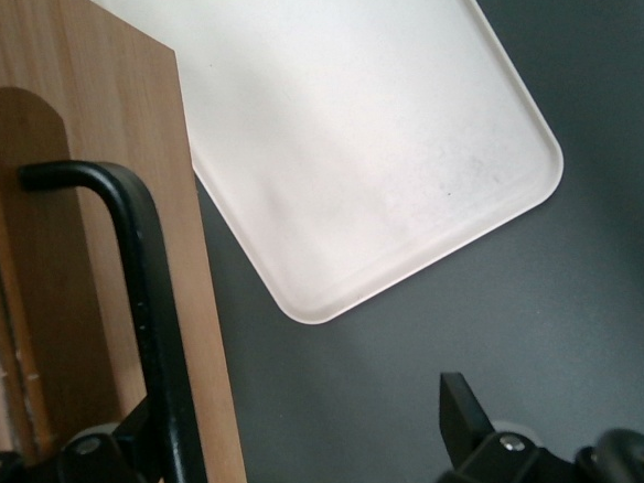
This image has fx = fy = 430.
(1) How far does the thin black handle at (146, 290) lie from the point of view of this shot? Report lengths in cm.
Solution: Its depth is about 11.0 centimeters.
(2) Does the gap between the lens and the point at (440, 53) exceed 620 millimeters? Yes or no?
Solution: no
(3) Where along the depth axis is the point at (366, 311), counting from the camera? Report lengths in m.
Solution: Close to 0.386 meters.
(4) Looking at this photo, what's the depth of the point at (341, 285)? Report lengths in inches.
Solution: 15.1 inches from the camera.
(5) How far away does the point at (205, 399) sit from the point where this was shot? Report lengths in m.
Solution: The depth is 0.193 meters.
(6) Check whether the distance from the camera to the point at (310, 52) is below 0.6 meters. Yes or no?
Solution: yes
